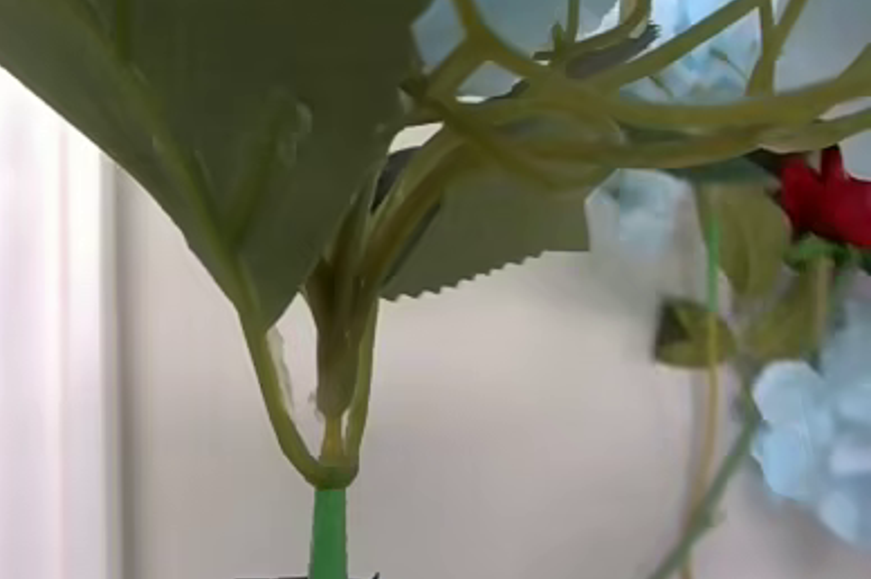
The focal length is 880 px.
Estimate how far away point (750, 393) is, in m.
0.421
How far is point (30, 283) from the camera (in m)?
0.356
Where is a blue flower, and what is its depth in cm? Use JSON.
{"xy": [816, 440], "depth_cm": 37.4}
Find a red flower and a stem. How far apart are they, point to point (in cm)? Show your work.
Red flower: pixel (827, 200), depth ≈ 39.6 cm
Stem: pixel (703, 515), depth ≈ 40.5 cm
Difference across the image ≈ 15.5 cm
Depth difference = 40.5 - 39.6 = 0.9 cm
Distance = sqrt(difference across the image^2 + depth difference^2) = sqrt(15.5^2 + 0.9^2) = 15.5 cm
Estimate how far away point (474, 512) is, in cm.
38.2
